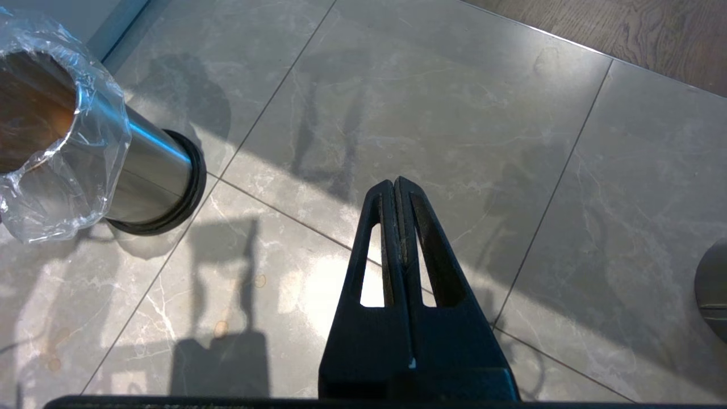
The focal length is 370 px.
The camera is separated from the surface at (239, 218) by 28.5 inches.
The camera is separated from the shiny metal trash bin at (142, 165) by 23.7 inches.
The camera is separated from the floor at (454, 113) by 29.0 inches.
The camera is separated from the surface at (308, 58) by 31.3 inches.
The camera is separated from the surface at (258, 204) by 28.6 inches.
The camera is separated from the surface at (70, 248) by 28.4 inches.
